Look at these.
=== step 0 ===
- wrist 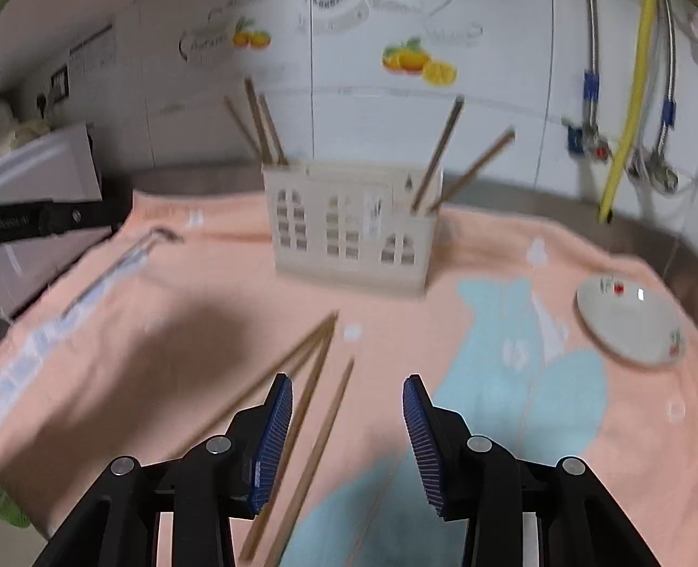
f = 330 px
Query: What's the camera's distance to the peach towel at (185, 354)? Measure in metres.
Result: around 0.303 m
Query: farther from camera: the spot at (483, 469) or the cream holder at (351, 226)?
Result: the cream holder at (351, 226)
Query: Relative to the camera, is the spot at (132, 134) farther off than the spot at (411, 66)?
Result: yep
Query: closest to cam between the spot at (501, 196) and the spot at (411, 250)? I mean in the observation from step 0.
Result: the spot at (411, 250)
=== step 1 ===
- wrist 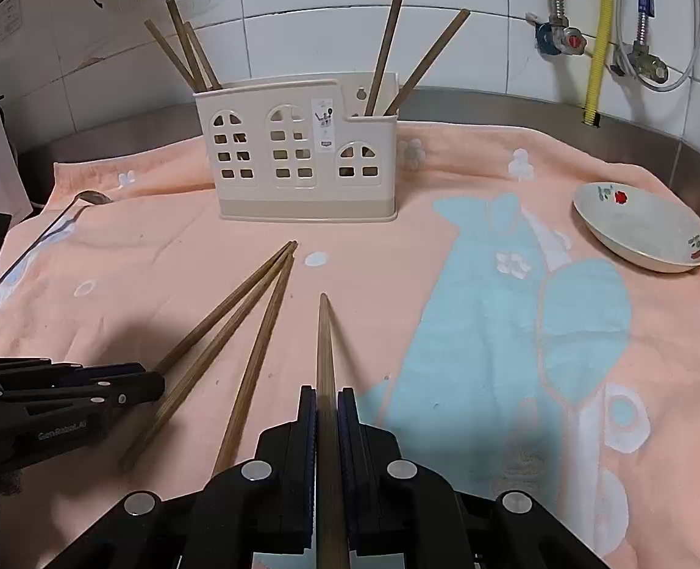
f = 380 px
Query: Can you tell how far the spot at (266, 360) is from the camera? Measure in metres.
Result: around 0.232 m
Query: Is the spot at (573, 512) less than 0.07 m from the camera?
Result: nope
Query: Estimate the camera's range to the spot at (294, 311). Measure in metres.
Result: around 0.269 m
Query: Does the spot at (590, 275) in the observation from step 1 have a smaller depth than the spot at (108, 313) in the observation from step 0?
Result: yep
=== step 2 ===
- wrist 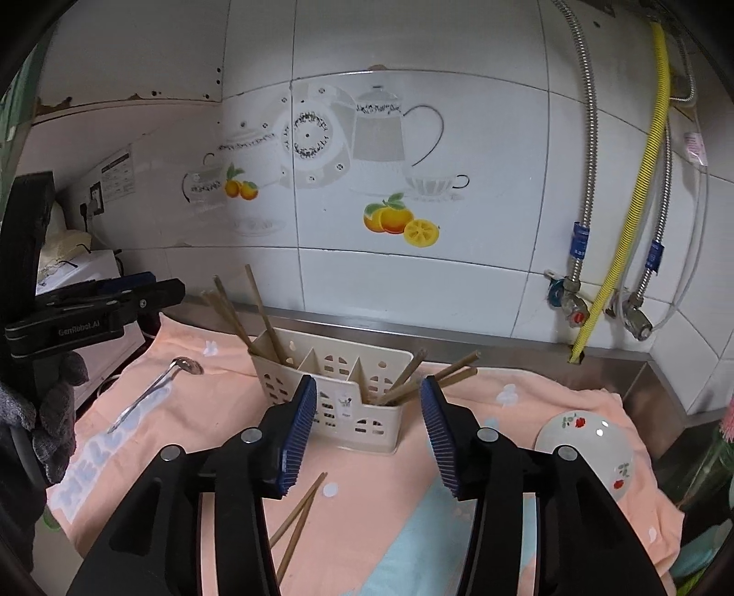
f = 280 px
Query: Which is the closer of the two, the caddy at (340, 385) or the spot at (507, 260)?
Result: the caddy at (340, 385)
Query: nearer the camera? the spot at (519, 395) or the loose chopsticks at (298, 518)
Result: the loose chopsticks at (298, 518)
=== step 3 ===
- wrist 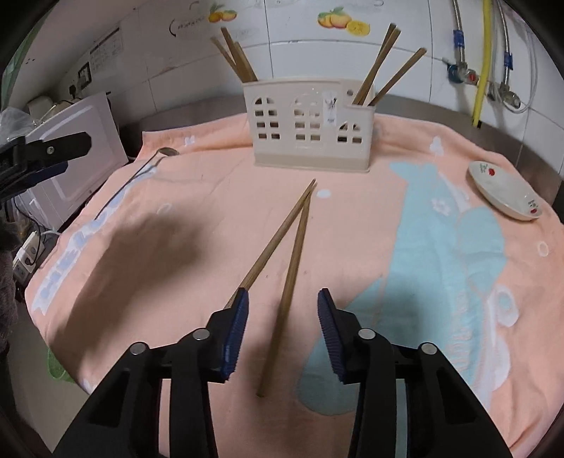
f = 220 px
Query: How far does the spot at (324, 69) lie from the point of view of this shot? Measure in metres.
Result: around 0.324 m
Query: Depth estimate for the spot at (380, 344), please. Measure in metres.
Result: around 0.068 m
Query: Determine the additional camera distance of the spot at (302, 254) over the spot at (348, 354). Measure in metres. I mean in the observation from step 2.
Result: around 0.055 m
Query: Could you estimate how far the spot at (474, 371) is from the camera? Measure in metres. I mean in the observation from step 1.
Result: around 0.218 m
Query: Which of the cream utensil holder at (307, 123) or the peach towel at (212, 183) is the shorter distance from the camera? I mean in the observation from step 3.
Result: the cream utensil holder
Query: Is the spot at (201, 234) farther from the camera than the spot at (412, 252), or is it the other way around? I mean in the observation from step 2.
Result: the spot at (201, 234)
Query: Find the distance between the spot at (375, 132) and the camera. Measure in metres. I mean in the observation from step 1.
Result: around 0.319 m
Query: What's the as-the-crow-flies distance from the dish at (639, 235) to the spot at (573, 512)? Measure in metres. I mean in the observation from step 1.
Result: around 0.347 m
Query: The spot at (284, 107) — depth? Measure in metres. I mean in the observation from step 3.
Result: around 0.268 m
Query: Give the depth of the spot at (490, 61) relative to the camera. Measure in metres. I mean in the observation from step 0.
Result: around 0.334 m
